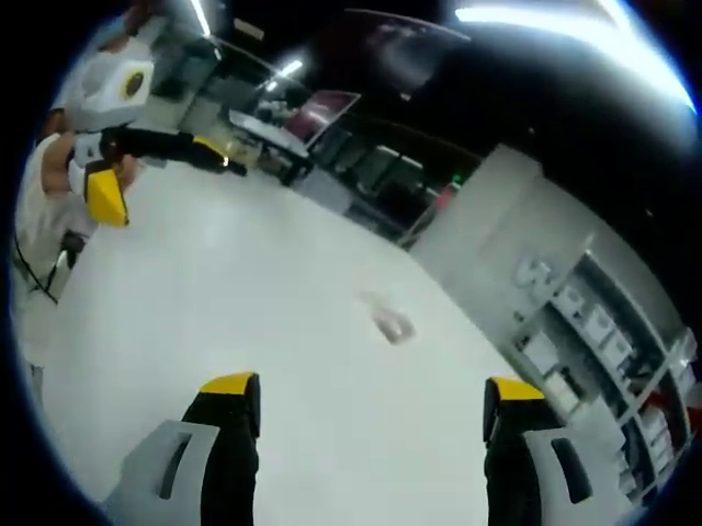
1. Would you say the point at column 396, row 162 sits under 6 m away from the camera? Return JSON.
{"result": true}
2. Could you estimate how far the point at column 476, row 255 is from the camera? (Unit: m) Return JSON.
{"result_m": 2.43}
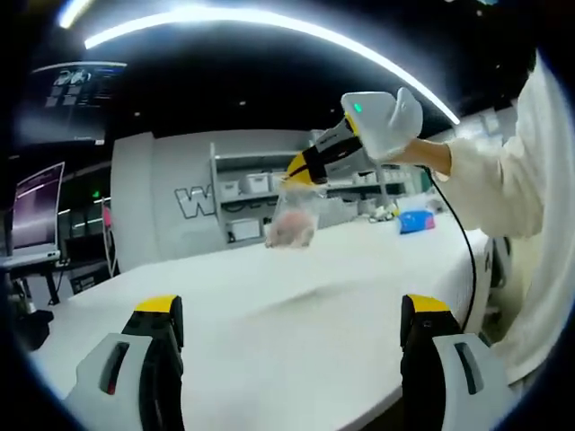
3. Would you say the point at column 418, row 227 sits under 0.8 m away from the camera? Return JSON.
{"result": true}
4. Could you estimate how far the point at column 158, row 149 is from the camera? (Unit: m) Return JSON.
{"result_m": 2.32}
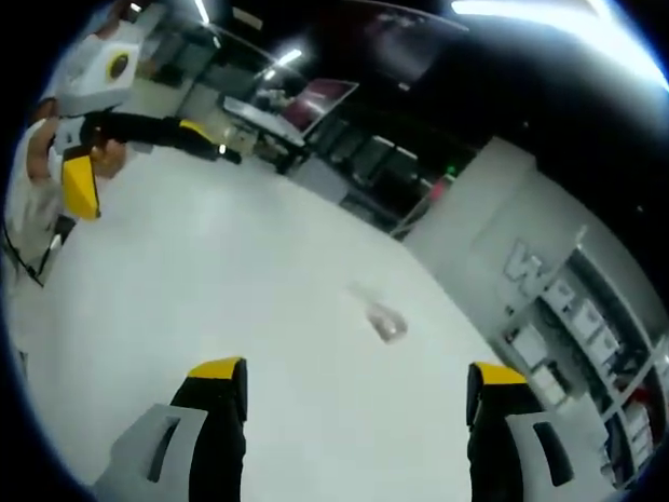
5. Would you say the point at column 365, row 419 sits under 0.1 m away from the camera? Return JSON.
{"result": false}
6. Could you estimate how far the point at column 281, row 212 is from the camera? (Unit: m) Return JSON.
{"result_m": 0.47}
